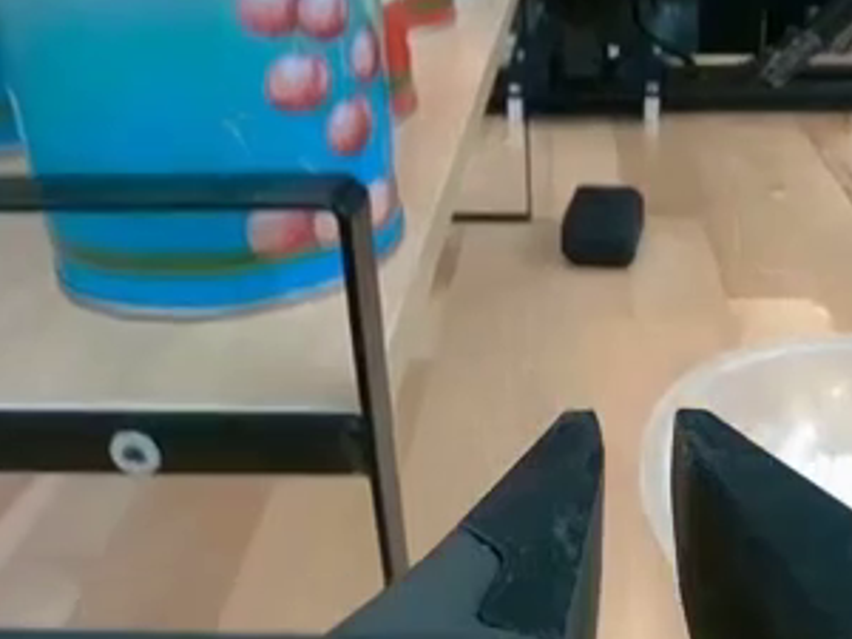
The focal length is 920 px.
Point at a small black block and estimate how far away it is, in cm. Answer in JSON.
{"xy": [603, 220], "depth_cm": 50.3}
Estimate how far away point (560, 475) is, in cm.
8.6
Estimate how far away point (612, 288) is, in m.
0.478
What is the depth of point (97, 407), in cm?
13.3
